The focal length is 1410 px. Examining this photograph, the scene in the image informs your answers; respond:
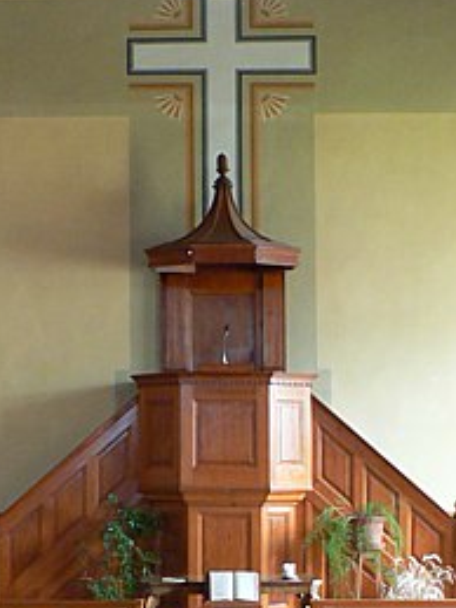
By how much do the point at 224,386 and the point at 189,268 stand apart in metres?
1.33

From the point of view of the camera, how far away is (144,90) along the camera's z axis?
1246cm

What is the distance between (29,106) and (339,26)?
9.18 feet

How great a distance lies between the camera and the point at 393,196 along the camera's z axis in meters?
12.4

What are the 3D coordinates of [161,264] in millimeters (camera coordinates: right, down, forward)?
(-550, -324, 11607)

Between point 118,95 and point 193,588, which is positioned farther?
point 118,95

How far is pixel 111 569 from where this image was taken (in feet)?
36.3

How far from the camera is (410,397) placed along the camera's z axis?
12152 millimetres

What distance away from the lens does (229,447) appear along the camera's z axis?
10697 millimetres

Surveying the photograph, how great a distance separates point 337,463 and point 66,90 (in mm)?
4028

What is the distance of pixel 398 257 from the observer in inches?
484

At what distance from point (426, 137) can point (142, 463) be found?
389 cm

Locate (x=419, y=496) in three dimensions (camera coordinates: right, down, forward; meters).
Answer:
(1.59, 1.60, 11.61)

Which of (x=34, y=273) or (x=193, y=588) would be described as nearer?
(x=193, y=588)

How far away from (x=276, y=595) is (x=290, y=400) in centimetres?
151

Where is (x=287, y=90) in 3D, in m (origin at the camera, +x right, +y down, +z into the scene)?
(0.52, -1.85, 12.45)

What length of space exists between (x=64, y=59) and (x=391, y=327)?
12.1ft

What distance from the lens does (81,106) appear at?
12.5 m

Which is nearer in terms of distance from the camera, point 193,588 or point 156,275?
point 193,588

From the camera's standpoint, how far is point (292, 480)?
425 inches

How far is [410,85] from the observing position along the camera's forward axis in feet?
40.9
